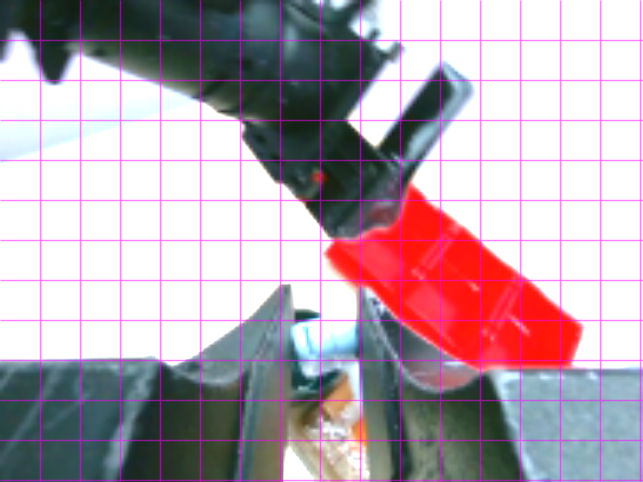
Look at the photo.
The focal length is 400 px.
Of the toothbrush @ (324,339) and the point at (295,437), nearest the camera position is the toothbrush @ (324,339).
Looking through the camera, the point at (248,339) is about 0.091 m away.
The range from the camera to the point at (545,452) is 0.030 m.
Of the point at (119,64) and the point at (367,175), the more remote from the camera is the point at (367,175).
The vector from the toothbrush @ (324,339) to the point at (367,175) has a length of 0.095 m.
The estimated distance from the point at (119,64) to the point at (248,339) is 0.115 m.
